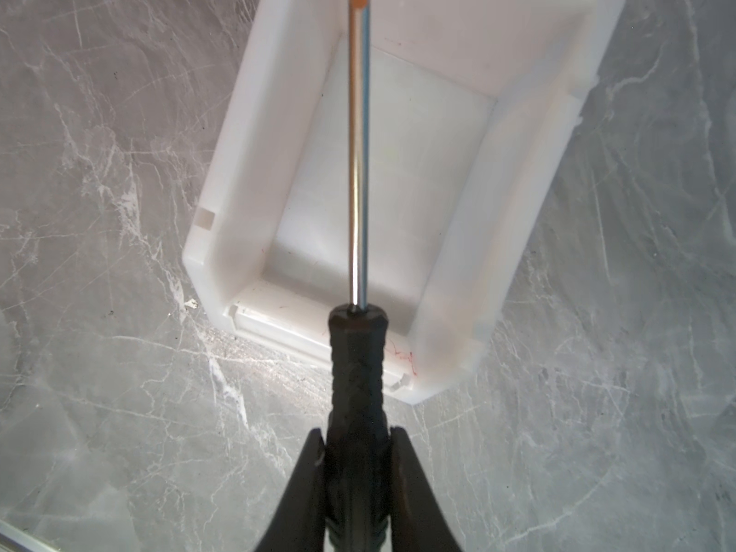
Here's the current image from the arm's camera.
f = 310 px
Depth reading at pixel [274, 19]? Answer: Pixel [274, 19] lies at roughly 4.7 inches from the camera.
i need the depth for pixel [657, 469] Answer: The depth of pixel [657, 469] is 8.4 inches.
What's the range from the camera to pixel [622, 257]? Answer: The image puts pixel [622, 257] at a depth of 7.8 inches.
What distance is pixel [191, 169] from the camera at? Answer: Pixel [191, 169] has a depth from the camera of 7.5 inches.
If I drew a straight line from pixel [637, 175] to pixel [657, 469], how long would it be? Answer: The straight-line distance between pixel [637, 175] and pixel [657, 469] is 7.2 inches.
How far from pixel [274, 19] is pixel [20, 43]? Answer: Straight-line distance, pixel [20, 43] to pixel [274, 19]: 7.5 inches.
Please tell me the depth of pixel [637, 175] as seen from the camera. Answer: Looking through the camera, pixel [637, 175] is about 7.6 inches away.
